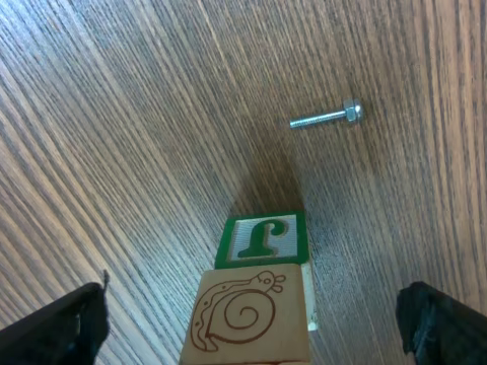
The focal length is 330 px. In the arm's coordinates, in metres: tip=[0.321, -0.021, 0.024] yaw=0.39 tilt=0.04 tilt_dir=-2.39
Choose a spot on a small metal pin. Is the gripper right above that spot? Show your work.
Small metal pin: at (351, 113)
Where the gripper would land: (259, 227)
Gap right in the picture: about 0.028 m
Gap up in the picture: about 0.048 m
Picture right, in the arm's axes = (cos(yaw), sin(yaw)) = (cos(0.39), sin(0.39)) = (0.925, 0.380)
Picture up, in the arm's axes = (-sin(yaw), cos(yaw)) = (-0.380, 0.925)
Move = gap right * picture right + gap up * picture up = 0.028 * (0.925, 0.380) + 0.048 * (-0.380, 0.925) = (0.008, 0.055) m
Target = tip + move = (0.321, -0.021) + (0.008, 0.055) = (0.329, 0.034) m
Length of the move = sqrt(0.008^2 + 0.055^2) = 0.056 m
Lined up (within 0.02 m)? 0.056 >= 0.02, so no
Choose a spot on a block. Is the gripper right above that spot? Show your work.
Block: at (248, 329)
Where the gripper would land: (259, 227)
Gap right in the picture: about 0.000 m
Gap up in the picture: about 0.007 m, ignoring height (the point only appears below the landing spot because of the viewpoint)
Picture right, in the arm's axes = (cos(yaw), sin(yaw)) = (cos(0.39), sin(0.39)) = (0.925, 0.380)
Picture up, in the arm's axes = (-sin(yaw), cos(yaw)) = (-0.380, 0.925)
Move = gap right * picture right + gap up * picture up = 0.000 * (0.925, 0.380) + 0.007 * (-0.380, 0.925) = (-0.003, 0.006) m
Target = tip + move = (0.321, -0.021) + (-0.003, 0.006) = (0.318, -0.015) m
Length of the move = sqrt((-0.003)^2 + 0.006^2) = 0.007 m
Lined up (within 0.02 m)? 0.007 < 0.02, so yes
